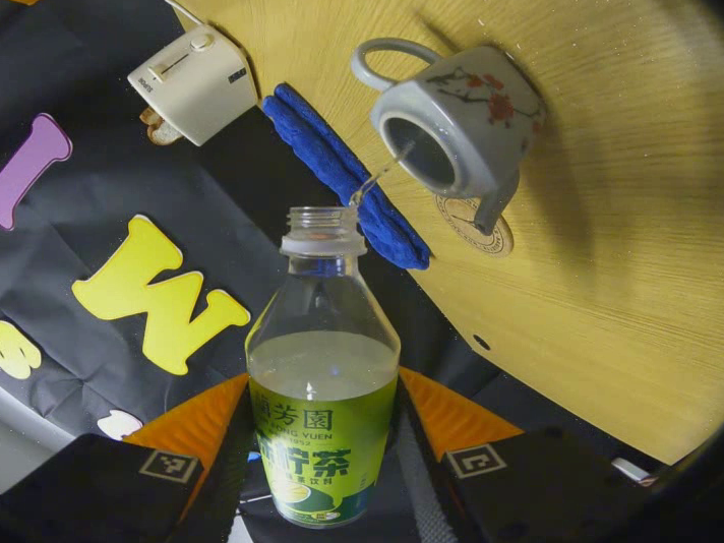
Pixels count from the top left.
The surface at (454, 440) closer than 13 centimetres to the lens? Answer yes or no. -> Yes.
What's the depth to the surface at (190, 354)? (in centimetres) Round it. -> Its depth is about 64 centimetres.
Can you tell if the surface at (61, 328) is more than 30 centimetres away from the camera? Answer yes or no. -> Yes.
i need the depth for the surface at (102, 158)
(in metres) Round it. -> 0.46 metres, roughly.
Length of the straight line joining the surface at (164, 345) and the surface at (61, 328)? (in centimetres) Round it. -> Looks like 30 centimetres.
